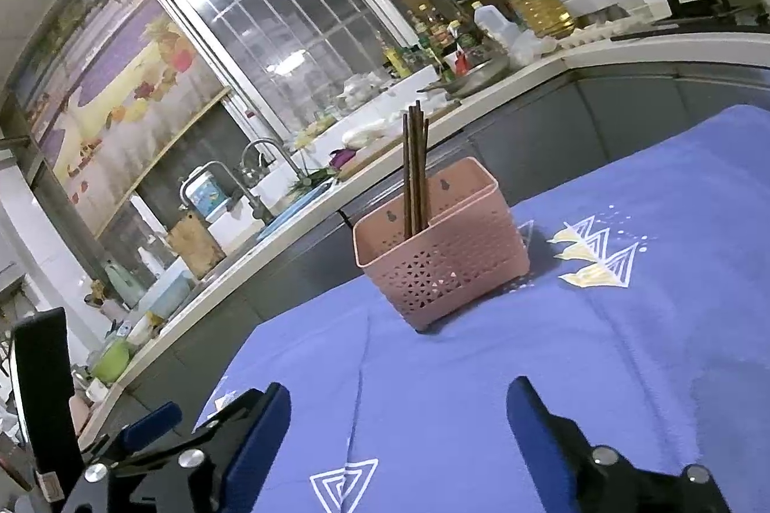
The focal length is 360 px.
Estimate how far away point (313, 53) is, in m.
1.298
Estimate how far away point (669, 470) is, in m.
0.152
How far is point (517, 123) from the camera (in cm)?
82.2
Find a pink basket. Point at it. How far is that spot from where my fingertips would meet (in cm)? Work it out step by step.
Where the fingertips would meet: at (401, 395), depth ≈ 12.9 cm
Pink basket: at (471, 248), depth ≈ 35.4 cm
Ahead = object depth − fingertip depth = 35.4 − 12.9 = 22.5 cm
Right of the fingertips ≈ 7.2 cm
Down from the fingertips ≈ -8.6 cm
Total distance = √(ahead² + right² + down²) = √(22.5² + 7.2² + (-8.6)²) = 25.1 cm
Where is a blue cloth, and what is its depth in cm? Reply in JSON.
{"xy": [400, 465], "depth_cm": 28.4}
